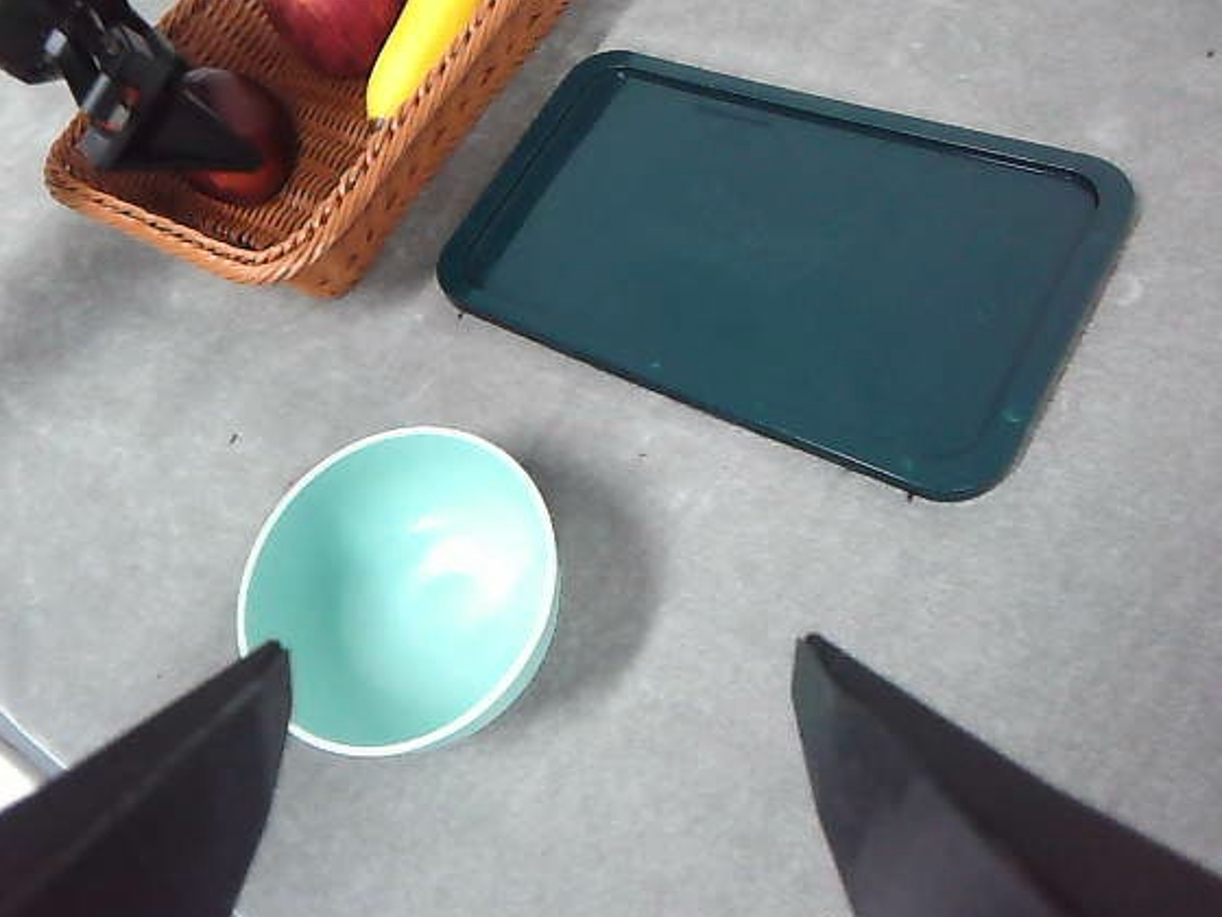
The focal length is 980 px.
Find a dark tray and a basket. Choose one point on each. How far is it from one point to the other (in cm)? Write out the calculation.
Dark tray: pixel (865, 284), depth ≈ 40.6 cm
Basket: pixel (317, 234), depth ≈ 42.4 cm
Gap in the image plane ≈ 23.1 cm
Depth gap = 42.4 − 40.6 = 1.8 cm
Total distance = √(gap in the image plane² + depth gap²) = √(23.1² + 1.8²) = 23.2 cm
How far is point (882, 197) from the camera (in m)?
0.423
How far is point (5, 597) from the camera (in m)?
0.459
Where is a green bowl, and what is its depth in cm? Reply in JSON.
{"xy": [400, 573], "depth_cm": 40.7}
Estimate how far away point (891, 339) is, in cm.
39.1
